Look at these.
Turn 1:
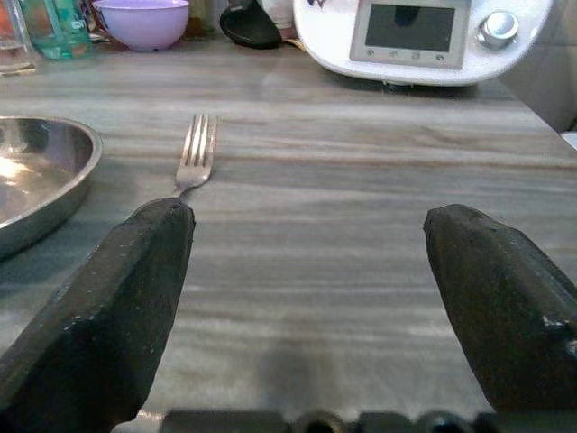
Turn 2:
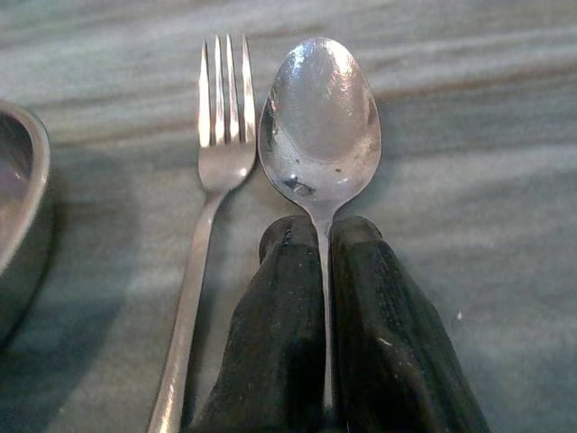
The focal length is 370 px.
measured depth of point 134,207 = 121 mm
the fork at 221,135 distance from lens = 134 mm
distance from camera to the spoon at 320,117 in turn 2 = 122 mm
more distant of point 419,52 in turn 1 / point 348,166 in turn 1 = point 419,52 in turn 1
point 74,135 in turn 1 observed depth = 236 mm
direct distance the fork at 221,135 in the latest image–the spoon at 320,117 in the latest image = 37 mm
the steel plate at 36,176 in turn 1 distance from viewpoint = 224 mm
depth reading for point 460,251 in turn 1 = 84 mm
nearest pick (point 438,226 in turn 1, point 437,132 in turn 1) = point 438,226 in turn 1
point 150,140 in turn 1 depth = 294 mm
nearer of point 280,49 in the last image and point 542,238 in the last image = point 542,238 in the last image
